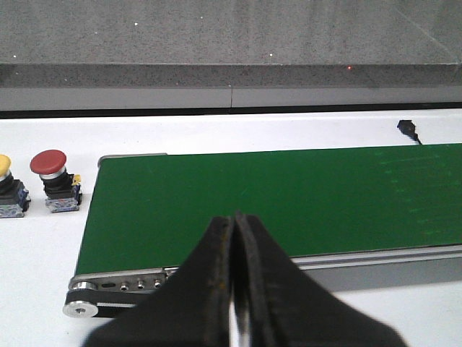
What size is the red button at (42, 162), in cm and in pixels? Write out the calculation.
True size ≈ 3.8 cm
Endpoints: (30, 162), (65, 162)
Size in the image = 65 − 30 = 35 px
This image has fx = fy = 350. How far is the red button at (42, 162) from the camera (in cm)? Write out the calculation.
Depth = focal length × true size ÷ size in the image = 350 × 3.8 ÷ 35 = 38.0 cm
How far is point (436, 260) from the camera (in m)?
0.361
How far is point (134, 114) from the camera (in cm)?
60.2
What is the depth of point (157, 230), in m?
0.345
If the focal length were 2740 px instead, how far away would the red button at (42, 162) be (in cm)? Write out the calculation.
Depth = focal length × true size ÷ size in the image = 2740 × 3.8 ÷ 35 = 297.5 cm
